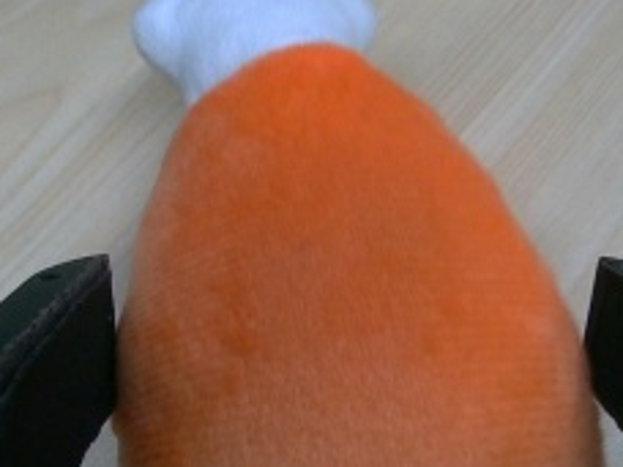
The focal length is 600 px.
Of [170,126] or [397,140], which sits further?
[170,126]

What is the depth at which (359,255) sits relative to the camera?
7.9 centimetres

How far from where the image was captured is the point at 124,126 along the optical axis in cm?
15.0

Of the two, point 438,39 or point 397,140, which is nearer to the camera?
point 397,140

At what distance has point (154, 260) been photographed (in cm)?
7.8

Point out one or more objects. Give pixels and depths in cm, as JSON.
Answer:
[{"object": "toy", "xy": [348, 307], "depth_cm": 7.6}]

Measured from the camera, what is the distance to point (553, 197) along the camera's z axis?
141mm

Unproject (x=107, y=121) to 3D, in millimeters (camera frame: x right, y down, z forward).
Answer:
(-52, -29, 151)

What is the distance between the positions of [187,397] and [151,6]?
0.084 m

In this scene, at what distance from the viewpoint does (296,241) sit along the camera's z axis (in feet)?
0.265

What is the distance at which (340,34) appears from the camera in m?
0.115

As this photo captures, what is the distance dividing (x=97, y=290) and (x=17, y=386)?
2.2cm

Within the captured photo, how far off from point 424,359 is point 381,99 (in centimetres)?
4.4

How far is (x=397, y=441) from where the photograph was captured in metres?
0.070

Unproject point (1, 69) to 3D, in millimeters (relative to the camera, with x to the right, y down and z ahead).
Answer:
(-84, -44, 158)

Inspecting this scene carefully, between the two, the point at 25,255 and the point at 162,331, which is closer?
the point at 162,331

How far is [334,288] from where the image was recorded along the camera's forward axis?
0.254 ft

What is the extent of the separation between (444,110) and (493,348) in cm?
8.8
